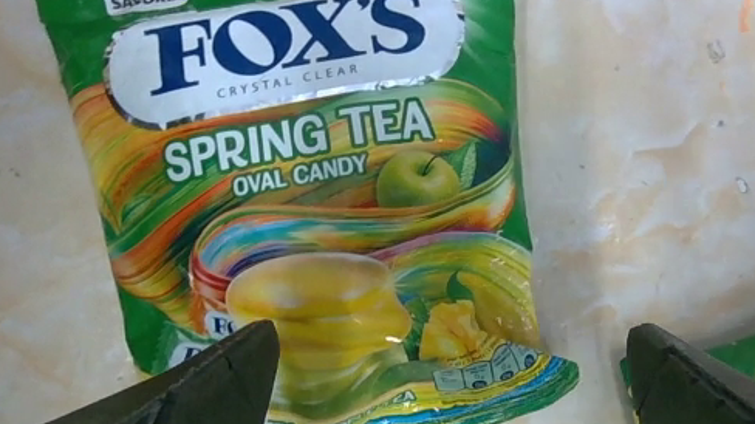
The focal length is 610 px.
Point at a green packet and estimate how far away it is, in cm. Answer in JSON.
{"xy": [291, 90], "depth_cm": 16.0}
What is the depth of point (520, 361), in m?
0.18
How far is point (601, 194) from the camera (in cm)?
20.5
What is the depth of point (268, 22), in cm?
16.2
